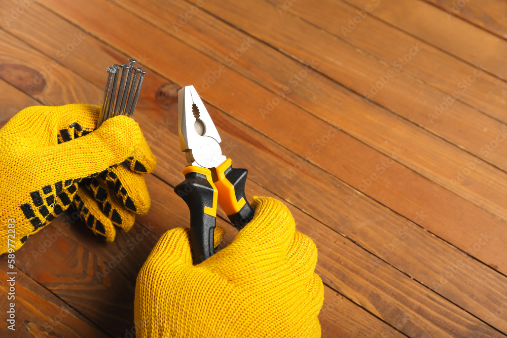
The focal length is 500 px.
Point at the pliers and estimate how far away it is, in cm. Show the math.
Position in the image: (208, 177)
Edges: (191, 85), (214, 253)
Size in the image = √((214 - 191)² + (253 - 85)²) = 170 px
Physical size ≈ 12.7 cm
Depth = focal length × physical size / size in the image = 500 × 12.7 / 170 = 37.4 cm
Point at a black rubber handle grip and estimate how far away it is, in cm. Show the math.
Position in the image: (197, 216)
Edges: (193, 172), (205, 259)
Size in the image = √((205 - 193)² + (259 - 172)²) = 88 px
Physical size ≈ 6.4 cm
Depth = focal length × physical size / size in the image = 500 × 6.4 / 88 = 36.4 cm
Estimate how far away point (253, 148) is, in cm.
49.7
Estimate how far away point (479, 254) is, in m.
0.478
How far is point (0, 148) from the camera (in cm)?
35.9
